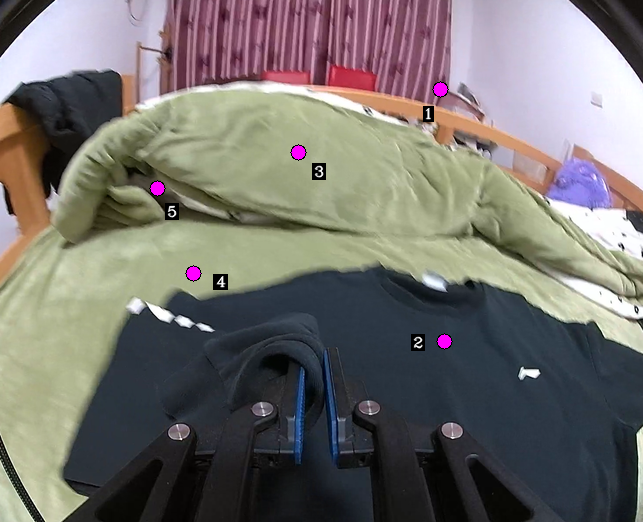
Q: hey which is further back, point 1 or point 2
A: I'd go with point 1.
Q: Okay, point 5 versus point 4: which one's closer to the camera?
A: point 4
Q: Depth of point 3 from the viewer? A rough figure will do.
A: Estimated at 18 inches.
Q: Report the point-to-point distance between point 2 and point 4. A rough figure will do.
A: Around 13 inches, point to point.
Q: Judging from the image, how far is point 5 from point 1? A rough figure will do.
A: 93 inches
